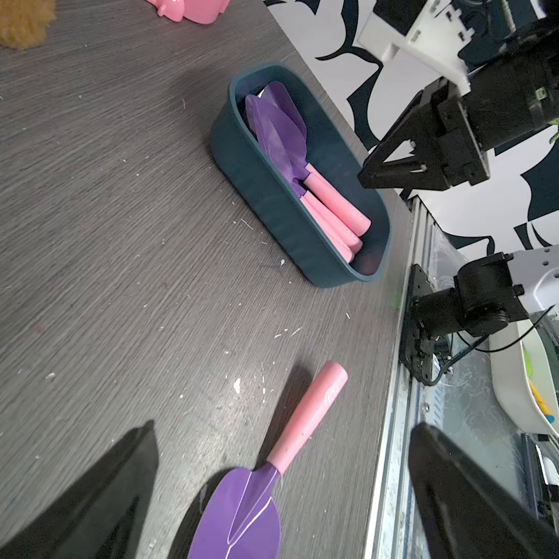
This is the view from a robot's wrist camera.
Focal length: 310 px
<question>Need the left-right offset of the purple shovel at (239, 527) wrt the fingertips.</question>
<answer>left: 1.1 inches</answer>
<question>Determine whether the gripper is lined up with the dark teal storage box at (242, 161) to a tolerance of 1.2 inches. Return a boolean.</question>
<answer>false</answer>
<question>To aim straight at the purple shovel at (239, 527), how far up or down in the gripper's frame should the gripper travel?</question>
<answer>down: 6.6 inches</answer>
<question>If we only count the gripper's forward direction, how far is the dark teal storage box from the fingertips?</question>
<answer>10.0 inches</answer>
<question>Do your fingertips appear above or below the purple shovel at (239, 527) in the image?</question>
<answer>above</answer>
